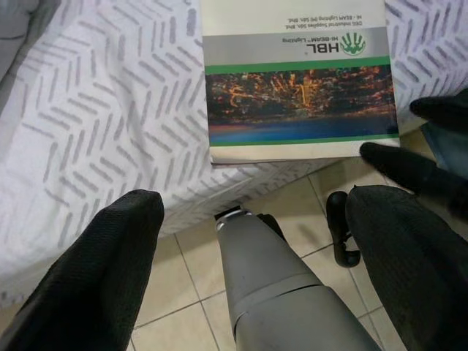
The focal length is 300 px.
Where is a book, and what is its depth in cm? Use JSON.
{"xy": [300, 81], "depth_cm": 30.1}
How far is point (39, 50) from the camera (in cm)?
29.5
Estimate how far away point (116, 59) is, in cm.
29.6
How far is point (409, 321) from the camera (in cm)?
6.8
